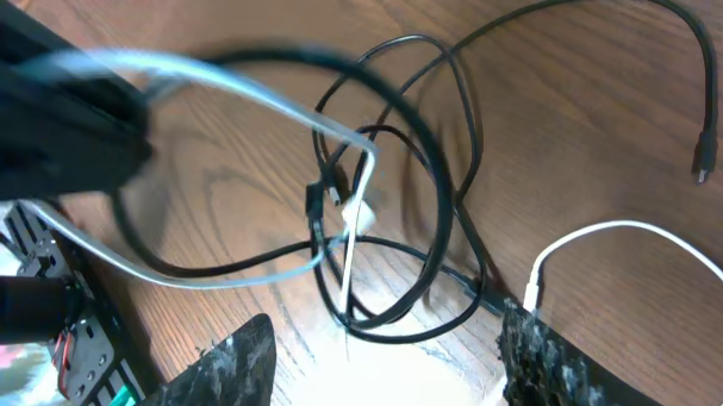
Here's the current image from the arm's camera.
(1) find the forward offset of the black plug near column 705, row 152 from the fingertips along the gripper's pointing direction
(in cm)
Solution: 14.9cm.
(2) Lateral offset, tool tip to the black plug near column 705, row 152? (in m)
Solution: Right 0.192m.
